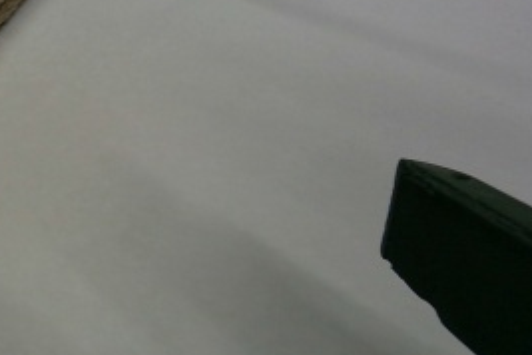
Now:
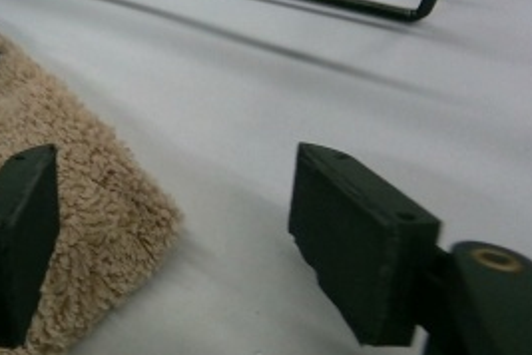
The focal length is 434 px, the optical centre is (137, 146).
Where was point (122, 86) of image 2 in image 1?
out of view
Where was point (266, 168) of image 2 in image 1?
[177, 24]
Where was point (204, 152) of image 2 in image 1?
[142, 16]
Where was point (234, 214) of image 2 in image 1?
[152, 45]
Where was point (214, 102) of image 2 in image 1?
out of view
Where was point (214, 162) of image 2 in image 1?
[147, 21]
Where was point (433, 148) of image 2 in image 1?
[276, 18]
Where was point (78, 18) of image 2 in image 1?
out of view
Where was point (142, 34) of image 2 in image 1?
out of view
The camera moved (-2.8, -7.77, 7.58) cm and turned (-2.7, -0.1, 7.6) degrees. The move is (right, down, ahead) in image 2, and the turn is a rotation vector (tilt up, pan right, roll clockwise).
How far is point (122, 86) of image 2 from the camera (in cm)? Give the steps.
In image 1: out of view, so can't triangulate
Depth ≈ 16.1 cm
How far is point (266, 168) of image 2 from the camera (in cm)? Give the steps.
In image 1: (177, 24)
Lens distortion: small
Corrected for the turn = (177, 24) rotated by (2.7, 0.1, -7.6) degrees = (160, -3)
Shift in y = -3 - 168 = -171 px
Pixels from centre = -3 - 146 = -149 px
Depth = (focal length · move down - pixels from centre · move ahead) / shift = (434 · (-7.77) - (-149) · 7.58) / (-171) = (-3372.18 - (-1129.42)) / (-171) = -2242.76 / (-171) = 13.1 cm
